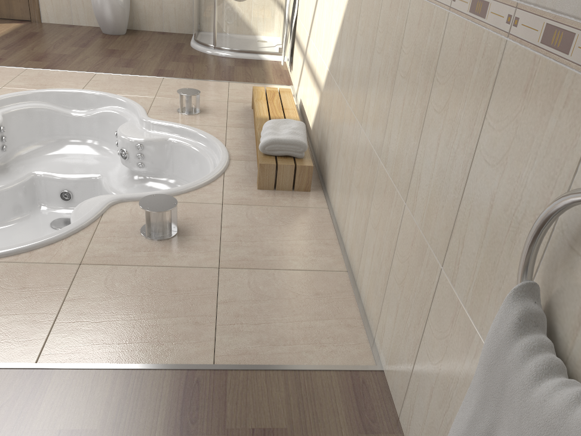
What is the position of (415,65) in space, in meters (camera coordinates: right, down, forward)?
(0.34, -0.41, 1.42)

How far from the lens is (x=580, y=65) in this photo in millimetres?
751

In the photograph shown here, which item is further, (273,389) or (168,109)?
(168,109)

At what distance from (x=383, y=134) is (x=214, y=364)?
881 millimetres

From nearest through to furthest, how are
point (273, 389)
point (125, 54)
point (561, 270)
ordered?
point (561, 270), point (273, 389), point (125, 54)

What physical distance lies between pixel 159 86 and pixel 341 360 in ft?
9.44

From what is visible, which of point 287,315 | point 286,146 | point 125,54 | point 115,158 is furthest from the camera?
point 125,54

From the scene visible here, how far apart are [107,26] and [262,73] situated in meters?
1.77

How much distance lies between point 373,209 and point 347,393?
0.60 meters

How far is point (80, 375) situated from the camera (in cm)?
147

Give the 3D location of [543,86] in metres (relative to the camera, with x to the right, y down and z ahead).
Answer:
(0.40, -0.21, 0.84)

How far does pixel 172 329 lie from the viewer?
167 cm

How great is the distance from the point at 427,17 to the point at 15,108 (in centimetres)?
291

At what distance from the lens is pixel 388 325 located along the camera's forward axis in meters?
1.57

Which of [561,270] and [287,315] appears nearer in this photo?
[561,270]

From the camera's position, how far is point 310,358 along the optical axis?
63.6 inches

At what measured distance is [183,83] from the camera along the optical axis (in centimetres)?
397

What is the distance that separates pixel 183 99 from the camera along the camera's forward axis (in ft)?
11.1

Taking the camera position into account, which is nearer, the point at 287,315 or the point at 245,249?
the point at 287,315

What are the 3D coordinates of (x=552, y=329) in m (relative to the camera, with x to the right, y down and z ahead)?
(0.39, 0.17, 0.79)

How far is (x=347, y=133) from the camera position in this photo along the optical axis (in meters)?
2.22

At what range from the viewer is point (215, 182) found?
2.59 m

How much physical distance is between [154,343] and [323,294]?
0.61 meters
